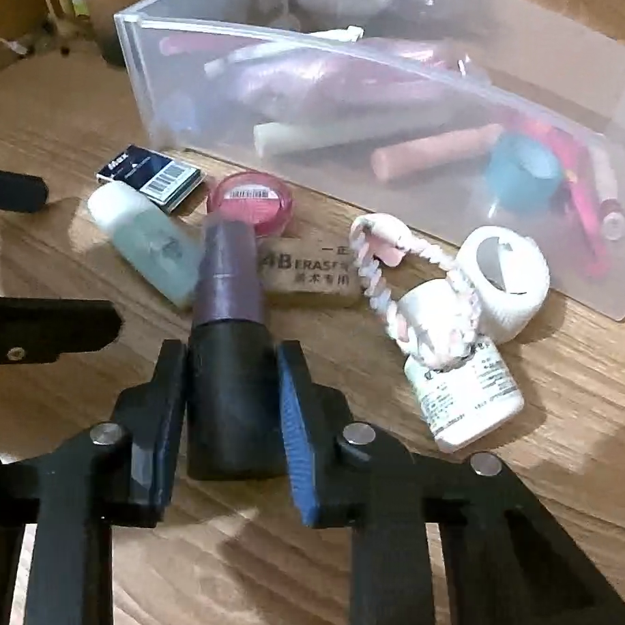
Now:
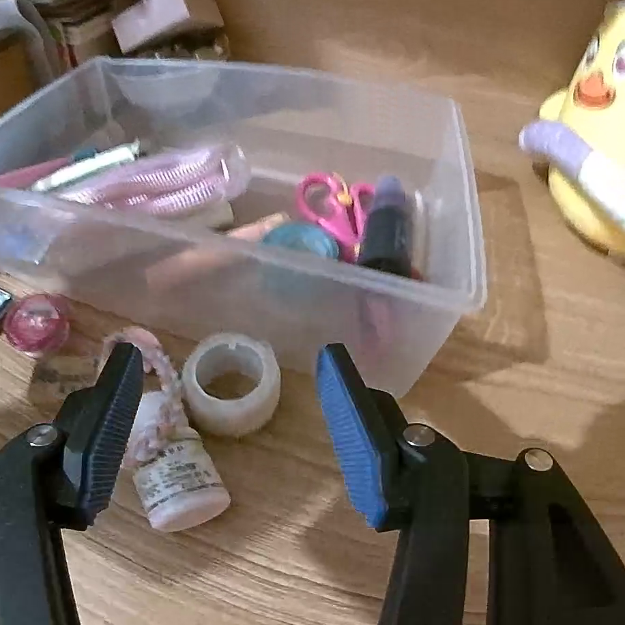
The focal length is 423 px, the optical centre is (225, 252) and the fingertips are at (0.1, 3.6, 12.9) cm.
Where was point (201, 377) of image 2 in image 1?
[481, 269]
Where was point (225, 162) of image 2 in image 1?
[460, 58]
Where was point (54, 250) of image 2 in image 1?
[281, 118]
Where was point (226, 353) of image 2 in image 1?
[497, 247]
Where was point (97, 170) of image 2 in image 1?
[322, 45]
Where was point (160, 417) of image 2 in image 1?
[467, 306]
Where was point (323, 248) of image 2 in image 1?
[545, 162]
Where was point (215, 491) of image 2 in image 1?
[519, 395]
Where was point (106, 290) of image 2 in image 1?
[326, 173]
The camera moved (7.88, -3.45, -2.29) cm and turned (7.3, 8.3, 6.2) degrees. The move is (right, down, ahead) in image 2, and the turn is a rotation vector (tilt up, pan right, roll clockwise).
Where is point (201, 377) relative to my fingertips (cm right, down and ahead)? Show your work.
Match in image 1: (481, 269)
Lens distortion: too large to triangulate
Depth: about 17.0 cm
Right of the camera: about -1.0 cm
Down from the camera: about 5.2 cm
Offset = (right, down, depth) - fingertips = (-1.0, 5.2, 17.0) - (0.1, 3.6, 12.9) = (-1.1, 1.6, 4.1) cm
Is that point where the fingertips would close? no
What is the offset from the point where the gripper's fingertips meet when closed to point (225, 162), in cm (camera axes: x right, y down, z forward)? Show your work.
Match in image 1: (460, 58)
Lens distortion: too large to triangulate
Depth: about 22.6 cm
Right of the camera = (x - centre x) * depth / focal length = (225 - 225) * 22.6 / 423 = 0.0 cm
Down from the camera = (y - centre y) * depth / focal length = (162 - 252) * 22.6 / 423 = -4.8 cm
Offset = (right, down, depth) - fingertips = (0.0, -4.8, 22.6) - (0.1, 3.6, 12.9) = (-0.1, -8.4, 9.7) cm
Is that point where the fingertips would close? no
